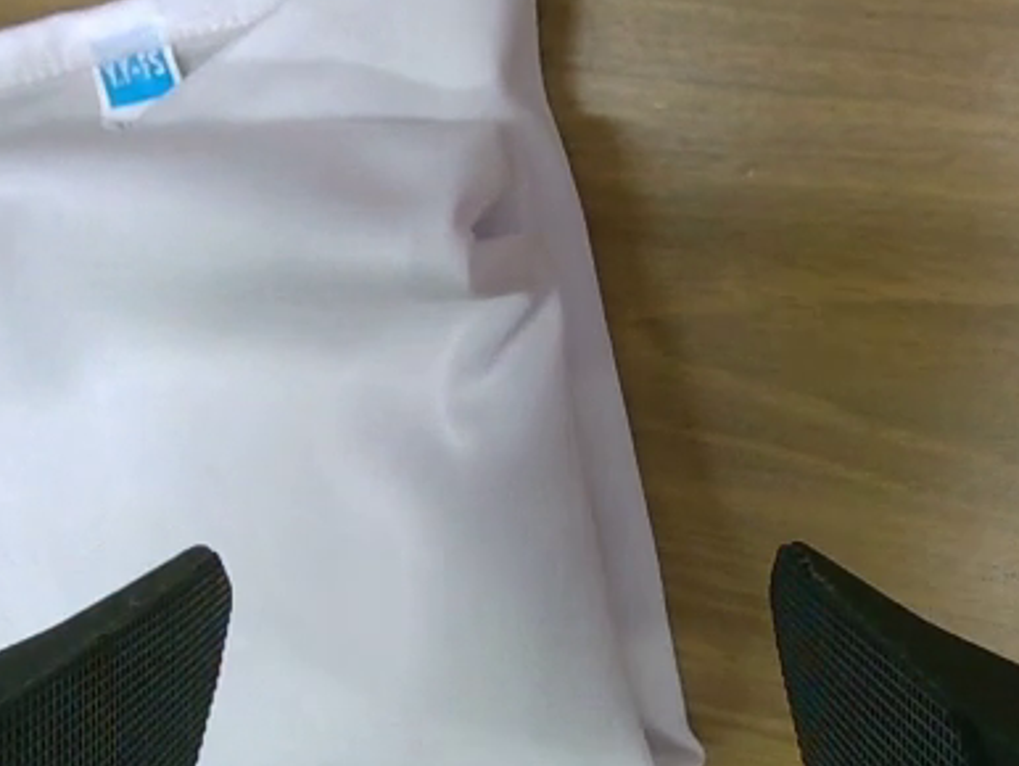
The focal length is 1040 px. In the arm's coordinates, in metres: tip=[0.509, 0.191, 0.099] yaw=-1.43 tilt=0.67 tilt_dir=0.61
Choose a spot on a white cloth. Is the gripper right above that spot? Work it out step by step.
White cloth: at (19, 349)
Spot straight below the gripper: (582, 472)
Offset right in the picture ≈ -0.125 m
Offset up in the picture ≈ 0.016 m
Picture right, in the arm's axes = (cos(yaw), sin(yaw)) = (cos(-1.43), sin(-1.43)) = (0.140, -0.990)
Picture up, in the arm's axes = (-sin(yaw), cos(yaw)) = (0.990, 0.140)
Move = offset right * picture right + offset up * picture up = -0.125 * (0.140, -0.990) + 0.016 * (0.990, 0.140) = (-0.002, 0.126) m
New position = tip + move = (0.509, 0.191) + (-0.002, 0.126) = (0.507, 0.317) m
Length of the move = sqrt((-0.002)^2 + 0.126^2) = 0.126 m
Lined up (within 0.02 m)? 0.126 >= 0.02, so no
